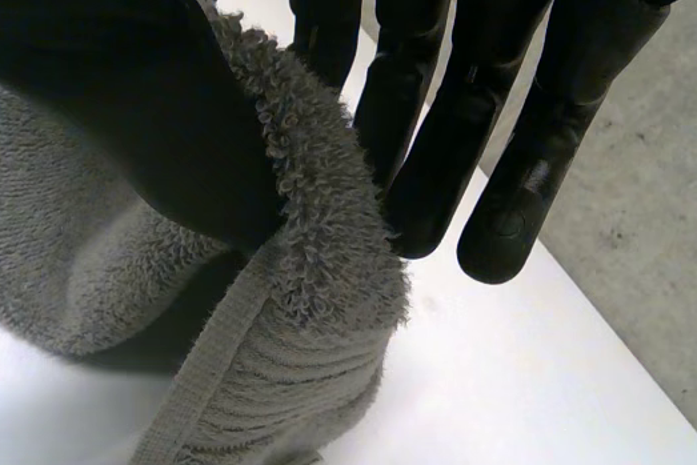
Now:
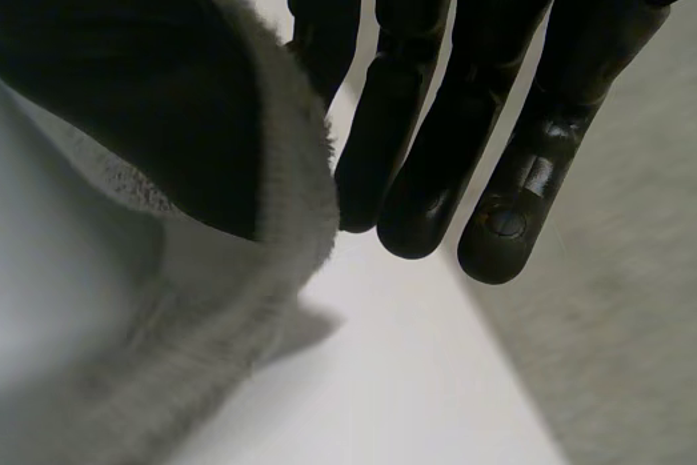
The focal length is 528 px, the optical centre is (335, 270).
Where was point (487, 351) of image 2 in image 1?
[659, 417]
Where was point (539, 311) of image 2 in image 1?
out of view
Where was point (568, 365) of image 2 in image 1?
out of view
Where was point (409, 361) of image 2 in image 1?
[585, 436]
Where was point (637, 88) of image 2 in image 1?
out of view
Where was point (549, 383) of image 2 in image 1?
out of view
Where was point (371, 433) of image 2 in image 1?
out of view
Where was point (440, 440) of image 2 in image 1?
out of view
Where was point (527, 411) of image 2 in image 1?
out of view
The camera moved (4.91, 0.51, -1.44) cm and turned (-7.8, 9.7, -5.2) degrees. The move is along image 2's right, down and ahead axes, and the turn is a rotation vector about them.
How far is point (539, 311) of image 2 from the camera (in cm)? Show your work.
Match in image 1: out of view, so can't triangulate
Depth ≈ 67.8 cm
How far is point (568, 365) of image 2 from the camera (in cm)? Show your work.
Match in image 1: out of view, so can't triangulate
Depth ≈ 67.2 cm
